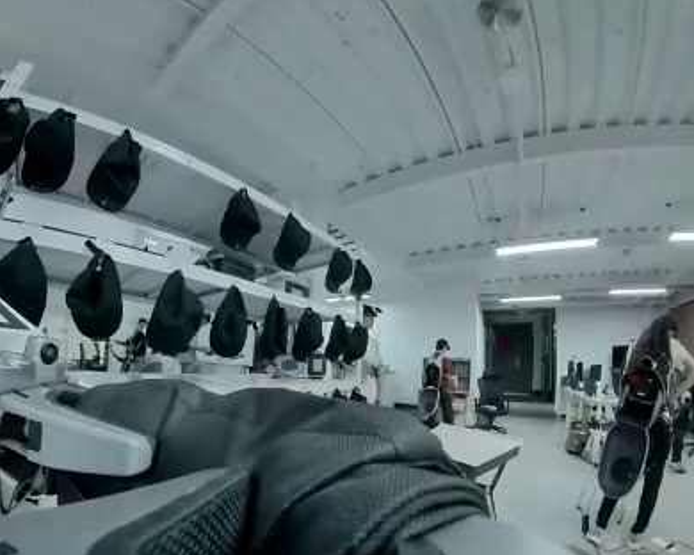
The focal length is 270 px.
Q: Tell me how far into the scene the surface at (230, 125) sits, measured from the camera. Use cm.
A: About 193.0 centimetres.
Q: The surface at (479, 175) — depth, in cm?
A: About 259.7 centimetres.
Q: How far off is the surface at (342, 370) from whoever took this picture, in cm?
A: About 163.8 centimetres.
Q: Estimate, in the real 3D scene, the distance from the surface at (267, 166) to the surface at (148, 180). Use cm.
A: About 166.1 centimetres.
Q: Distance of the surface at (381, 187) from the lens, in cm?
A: About 263.3 centimetres.
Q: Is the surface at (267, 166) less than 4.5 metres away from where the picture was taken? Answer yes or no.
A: Yes.
